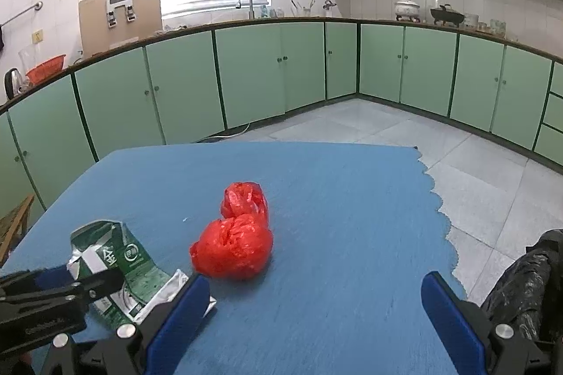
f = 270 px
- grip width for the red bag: 49 mm.
